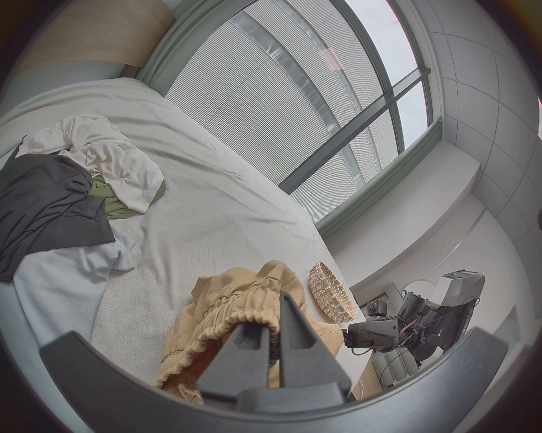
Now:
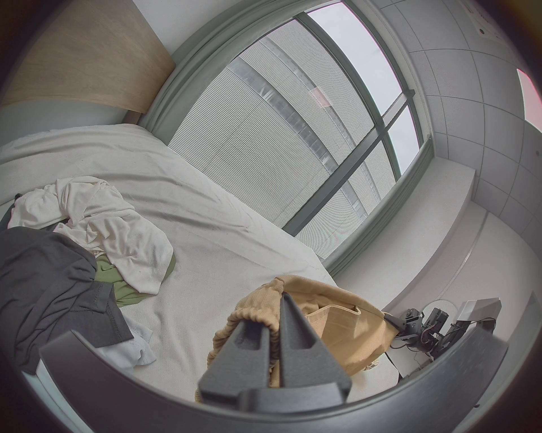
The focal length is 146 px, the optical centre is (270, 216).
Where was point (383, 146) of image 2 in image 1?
[389, 115]
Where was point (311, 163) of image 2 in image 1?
[314, 125]
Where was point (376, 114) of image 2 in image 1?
[386, 83]
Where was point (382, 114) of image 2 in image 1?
[393, 84]
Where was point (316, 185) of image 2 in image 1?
[315, 144]
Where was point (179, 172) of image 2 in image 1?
[175, 120]
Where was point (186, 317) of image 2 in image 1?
[169, 234]
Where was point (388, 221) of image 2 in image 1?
[384, 192]
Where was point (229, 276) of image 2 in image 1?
[216, 209]
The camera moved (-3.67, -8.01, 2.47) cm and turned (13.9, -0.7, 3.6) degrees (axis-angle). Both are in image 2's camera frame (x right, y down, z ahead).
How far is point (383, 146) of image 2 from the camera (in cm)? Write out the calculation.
Same point in image 1: (389, 115)
Lens distortion: too large to triangulate
Depth by eye: about 135.5 cm
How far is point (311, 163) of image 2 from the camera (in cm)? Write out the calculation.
Same point in image 1: (314, 125)
Lens distortion: too large to triangulate
Depth by eye: about 131.1 cm
